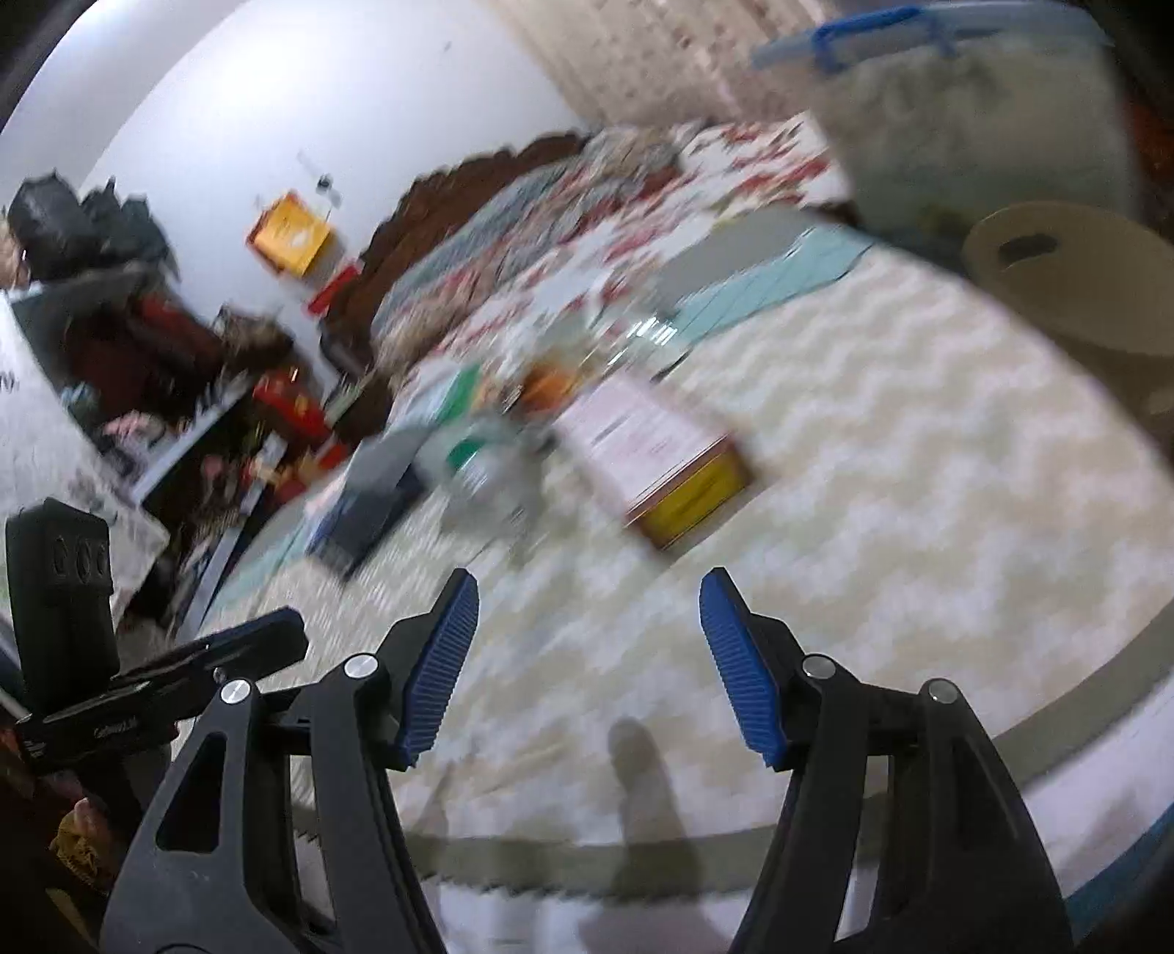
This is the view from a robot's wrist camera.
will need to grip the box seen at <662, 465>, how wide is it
I'd put it at 56 mm.

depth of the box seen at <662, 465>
It's roughly 183 mm from the lens.

